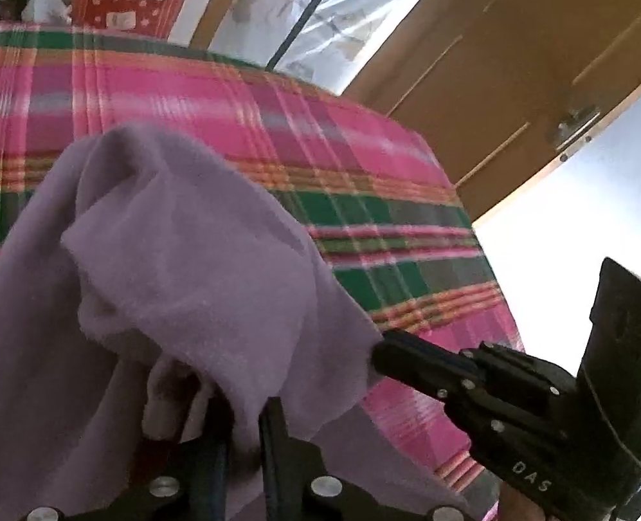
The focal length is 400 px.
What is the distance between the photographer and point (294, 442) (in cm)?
9.6

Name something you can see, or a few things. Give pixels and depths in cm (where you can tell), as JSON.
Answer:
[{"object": "red container", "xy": [121, 6], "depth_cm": 72.7}, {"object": "wooden door", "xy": [539, 28]}]

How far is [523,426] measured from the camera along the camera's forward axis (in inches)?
6.07

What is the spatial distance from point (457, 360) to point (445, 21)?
1592 millimetres

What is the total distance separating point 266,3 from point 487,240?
1222 mm

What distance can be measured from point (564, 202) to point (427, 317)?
1.086 m

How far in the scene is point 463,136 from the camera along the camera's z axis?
3.939 feet

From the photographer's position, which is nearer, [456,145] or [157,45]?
[157,45]

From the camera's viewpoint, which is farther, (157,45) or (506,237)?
(506,237)

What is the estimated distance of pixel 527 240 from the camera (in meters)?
1.185

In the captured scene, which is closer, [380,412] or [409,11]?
[380,412]

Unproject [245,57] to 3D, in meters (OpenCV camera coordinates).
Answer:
(-0.290, -0.913, 1.576)

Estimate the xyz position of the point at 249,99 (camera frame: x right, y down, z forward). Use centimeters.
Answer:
(-6.3, -15.8, 35.8)

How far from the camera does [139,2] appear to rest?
738mm

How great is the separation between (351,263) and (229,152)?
0.130 m

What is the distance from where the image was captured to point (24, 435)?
0.363 feet

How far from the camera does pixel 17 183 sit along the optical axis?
17.8 cm

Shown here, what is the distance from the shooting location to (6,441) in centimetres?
10.6
